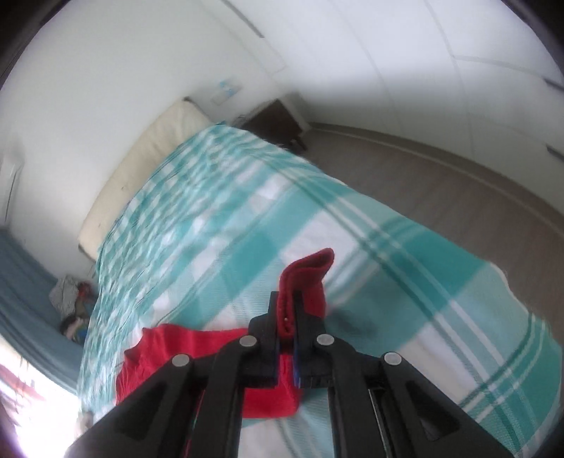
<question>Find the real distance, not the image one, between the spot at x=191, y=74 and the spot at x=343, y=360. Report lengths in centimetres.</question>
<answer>roughly 188.9 centimetres</answer>
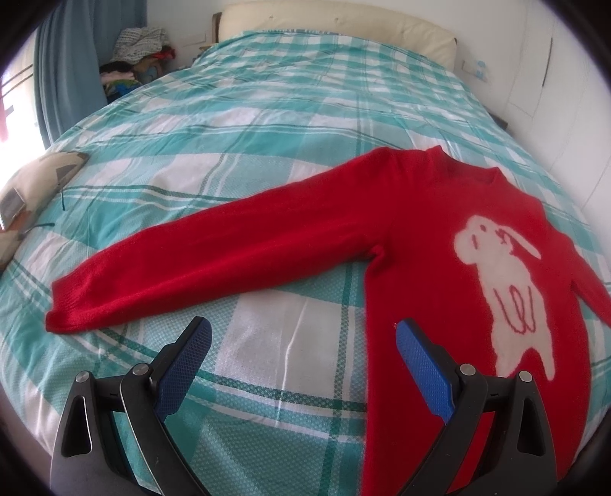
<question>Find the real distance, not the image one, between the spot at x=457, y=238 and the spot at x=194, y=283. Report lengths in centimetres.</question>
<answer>roughly 24.8 centimetres</answer>
